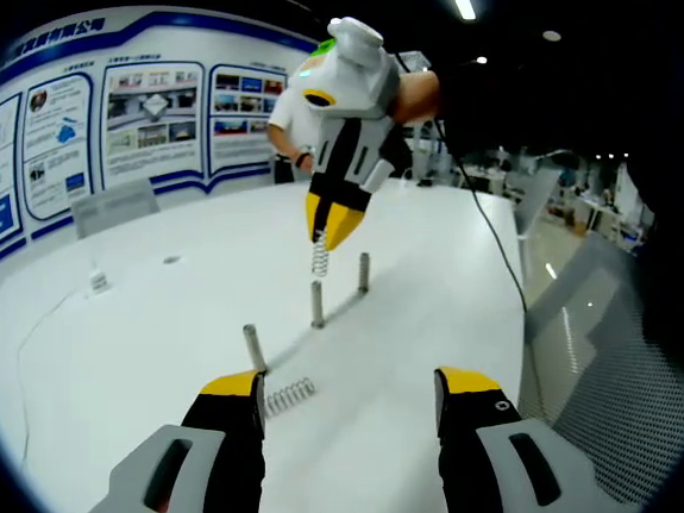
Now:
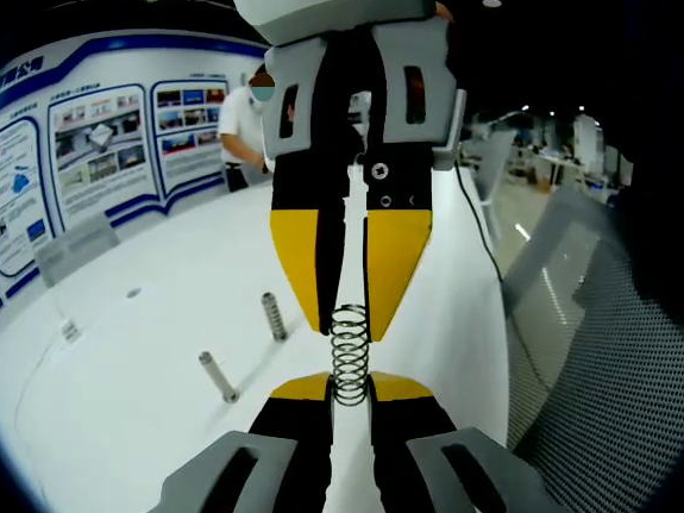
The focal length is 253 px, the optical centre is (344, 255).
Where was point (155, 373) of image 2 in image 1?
[185, 337]
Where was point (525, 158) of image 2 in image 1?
[565, 199]
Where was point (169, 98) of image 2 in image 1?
[228, 81]
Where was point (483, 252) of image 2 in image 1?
[510, 281]
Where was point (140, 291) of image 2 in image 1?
[179, 259]
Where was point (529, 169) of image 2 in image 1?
[569, 210]
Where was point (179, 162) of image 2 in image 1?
[228, 145]
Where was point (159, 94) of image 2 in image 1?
[219, 76]
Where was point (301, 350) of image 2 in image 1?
[333, 341]
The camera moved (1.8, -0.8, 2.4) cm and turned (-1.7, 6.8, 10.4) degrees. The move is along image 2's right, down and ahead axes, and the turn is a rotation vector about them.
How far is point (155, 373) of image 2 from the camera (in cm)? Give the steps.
Match in image 1: (185, 337)
Lens distortion: too large to triangulate
Depth by eye ≈ 20.6 cm
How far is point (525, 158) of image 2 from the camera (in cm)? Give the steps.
Match in image 1: (565, 199)
Lens distortion: too large to triangulate
Depth by eye ≈ 344.6 cm
